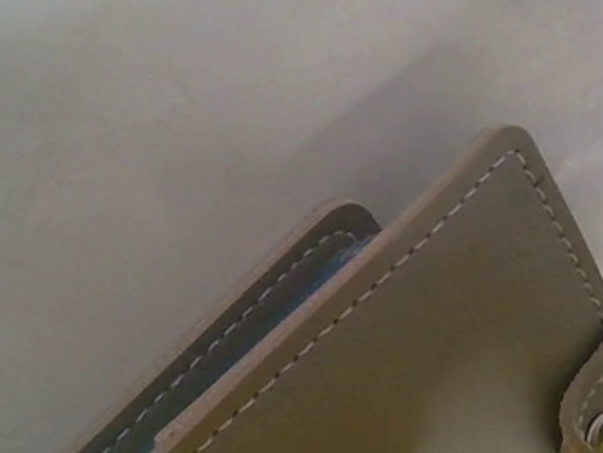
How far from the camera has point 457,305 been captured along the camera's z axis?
3.41 inches

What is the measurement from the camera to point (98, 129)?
0.265 feet

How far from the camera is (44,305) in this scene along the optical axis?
0.082m

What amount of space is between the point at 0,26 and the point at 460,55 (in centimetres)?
5.8

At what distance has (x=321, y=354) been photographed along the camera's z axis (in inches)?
3.15

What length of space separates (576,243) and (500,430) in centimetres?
2.7

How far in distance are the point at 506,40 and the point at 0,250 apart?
0.238 feet

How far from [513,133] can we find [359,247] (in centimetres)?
2.4

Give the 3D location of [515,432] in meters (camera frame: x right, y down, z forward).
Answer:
(0.029, 0.028, 0.094)

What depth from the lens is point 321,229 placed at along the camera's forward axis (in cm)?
9.3

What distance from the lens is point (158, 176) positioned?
0.278ft

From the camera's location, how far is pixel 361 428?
8.4cm

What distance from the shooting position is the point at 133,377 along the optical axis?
88 millimetres

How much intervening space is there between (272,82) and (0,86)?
30mm

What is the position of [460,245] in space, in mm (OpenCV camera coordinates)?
(19, 2, 85)

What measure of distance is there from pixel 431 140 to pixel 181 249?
0.125 ft

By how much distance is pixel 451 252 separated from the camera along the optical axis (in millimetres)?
85

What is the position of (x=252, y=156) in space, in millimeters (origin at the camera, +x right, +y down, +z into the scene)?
(-6, -8, 89)
